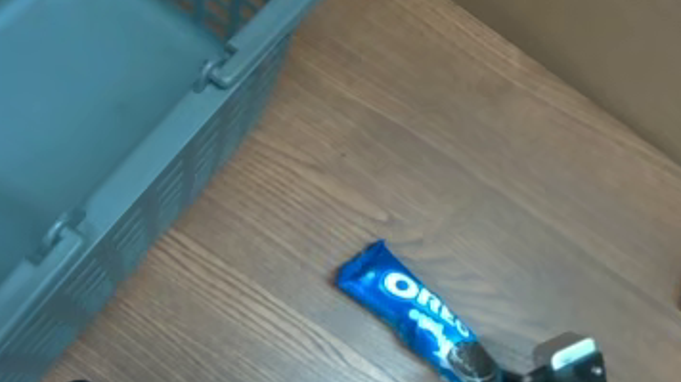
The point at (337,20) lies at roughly 0.647 m from the camera.
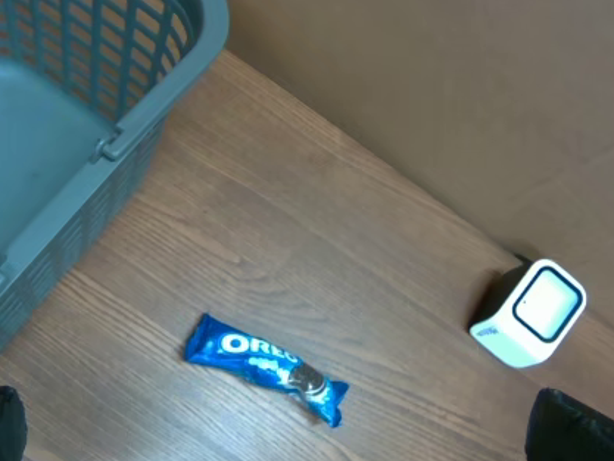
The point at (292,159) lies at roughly 0.659 m from the camera.
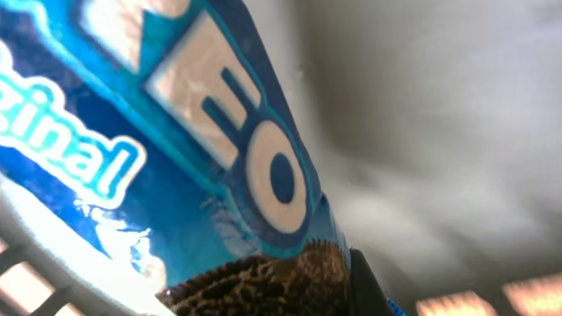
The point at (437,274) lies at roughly 0.154 m from the camera.
